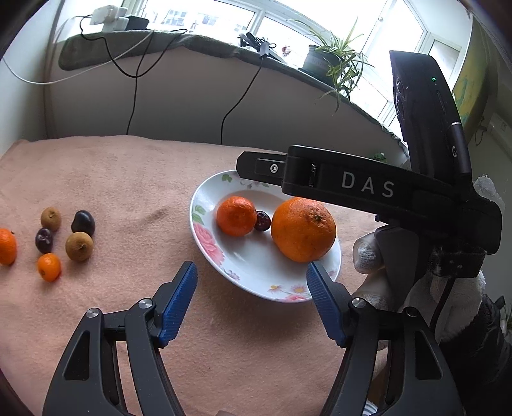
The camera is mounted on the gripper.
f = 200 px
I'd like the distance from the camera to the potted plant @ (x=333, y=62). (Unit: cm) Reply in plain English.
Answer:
The distance between the lens and the potted plant @ (x=333, y=62) is 38.8 centimetres.
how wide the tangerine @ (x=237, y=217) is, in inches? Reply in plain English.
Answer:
The tangerine @ (x=237, y=217) is approximately 1.6 inches in width.
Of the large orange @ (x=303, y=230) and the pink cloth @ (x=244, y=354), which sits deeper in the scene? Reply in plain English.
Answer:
Of the pair the large orange @ (x=303, y=230) and the pink cloth @ (x=244, y=354), the one farther out is the large orange.
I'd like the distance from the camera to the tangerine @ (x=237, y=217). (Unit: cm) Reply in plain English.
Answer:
The tangerine @ (x=237, y=217) is at a depth of 19.4 centimetres.
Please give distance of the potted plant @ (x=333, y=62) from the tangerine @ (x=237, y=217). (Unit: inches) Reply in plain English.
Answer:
distance from the potted plant @ (x=333, y=62) to the tangerine @ (x=237, y=217) is roughly 20.3 inches
